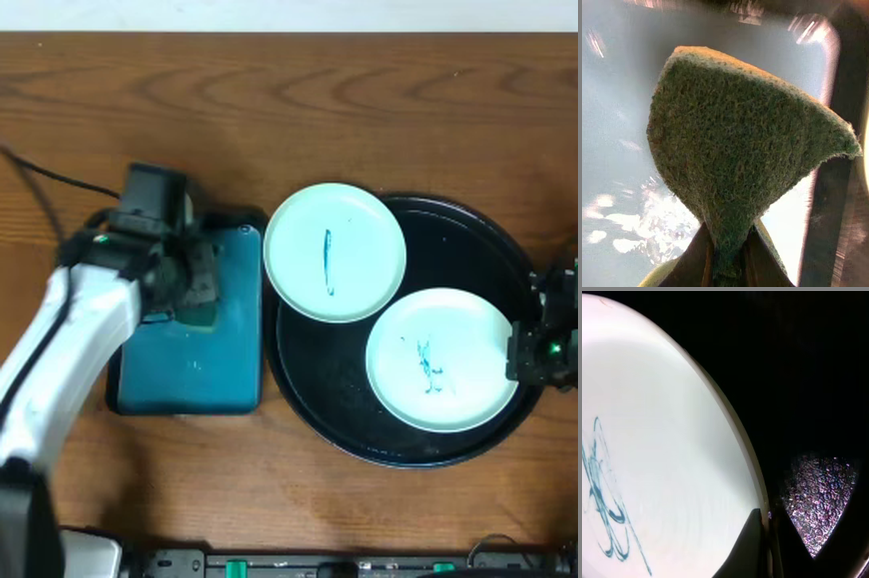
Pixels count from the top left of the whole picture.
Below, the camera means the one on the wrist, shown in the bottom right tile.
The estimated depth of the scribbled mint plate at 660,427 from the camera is 12.7 cm.
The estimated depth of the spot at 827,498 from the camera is 11.9 cm.
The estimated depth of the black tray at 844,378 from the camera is 10.4 cm.
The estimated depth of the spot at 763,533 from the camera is 7.8 cm.
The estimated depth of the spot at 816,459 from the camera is 11.7 cm.
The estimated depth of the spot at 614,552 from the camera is 15.9 cm.
